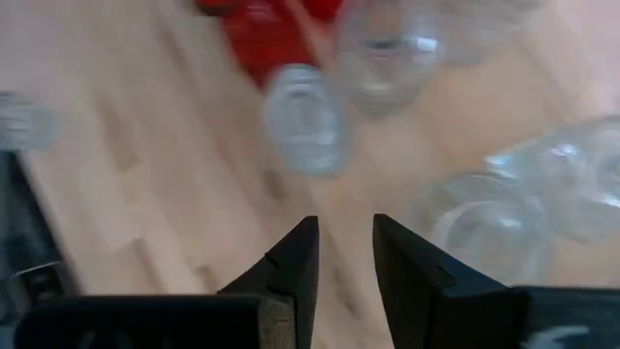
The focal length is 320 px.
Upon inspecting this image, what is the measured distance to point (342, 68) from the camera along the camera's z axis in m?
0.247

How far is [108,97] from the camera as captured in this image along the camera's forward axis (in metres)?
0.337

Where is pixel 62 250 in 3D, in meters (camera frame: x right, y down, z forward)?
(-0.283, 0.083, 0.349)

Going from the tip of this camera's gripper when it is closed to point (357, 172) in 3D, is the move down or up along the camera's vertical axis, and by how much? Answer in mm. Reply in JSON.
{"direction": "up", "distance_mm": 22}

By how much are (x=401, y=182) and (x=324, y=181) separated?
0.196ft

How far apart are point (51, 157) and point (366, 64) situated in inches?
14.12

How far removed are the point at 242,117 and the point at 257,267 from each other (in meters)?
0.260

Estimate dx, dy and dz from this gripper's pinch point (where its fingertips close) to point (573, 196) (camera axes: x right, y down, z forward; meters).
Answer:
(0.124, -0.008, 0.053)

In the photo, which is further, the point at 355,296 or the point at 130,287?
the point at 130,287

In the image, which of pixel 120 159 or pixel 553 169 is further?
pixel 120 159

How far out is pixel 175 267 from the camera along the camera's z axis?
32.4 centimetres

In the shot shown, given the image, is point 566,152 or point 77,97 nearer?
point 566,152

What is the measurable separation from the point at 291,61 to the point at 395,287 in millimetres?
179

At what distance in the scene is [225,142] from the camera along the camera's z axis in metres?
0.313

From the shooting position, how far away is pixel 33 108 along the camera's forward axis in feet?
1.162

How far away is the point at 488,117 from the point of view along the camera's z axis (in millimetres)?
228

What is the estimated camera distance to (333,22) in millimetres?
247

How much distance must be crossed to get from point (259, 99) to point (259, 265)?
258mm

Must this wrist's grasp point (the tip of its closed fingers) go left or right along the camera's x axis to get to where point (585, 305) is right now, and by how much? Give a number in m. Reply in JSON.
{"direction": "right", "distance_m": 0.020}

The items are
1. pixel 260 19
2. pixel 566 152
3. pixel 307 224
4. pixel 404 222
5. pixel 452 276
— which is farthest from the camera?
pixel 404 222

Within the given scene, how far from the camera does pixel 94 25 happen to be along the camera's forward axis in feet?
1.113

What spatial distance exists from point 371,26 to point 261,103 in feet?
0.405

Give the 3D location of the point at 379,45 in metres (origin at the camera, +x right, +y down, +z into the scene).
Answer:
(0.049, -0.101, 0.242)

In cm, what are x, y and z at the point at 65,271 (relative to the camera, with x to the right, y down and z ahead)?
(-27.2, 10.4, 33.9)

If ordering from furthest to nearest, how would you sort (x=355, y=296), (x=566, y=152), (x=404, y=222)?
1. (x=355, y=296)
2. (x=404, y=222)
3. (x=566, y=152)

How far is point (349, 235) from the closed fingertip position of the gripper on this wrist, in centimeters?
14.2

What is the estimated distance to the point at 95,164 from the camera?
34.0 centimetres
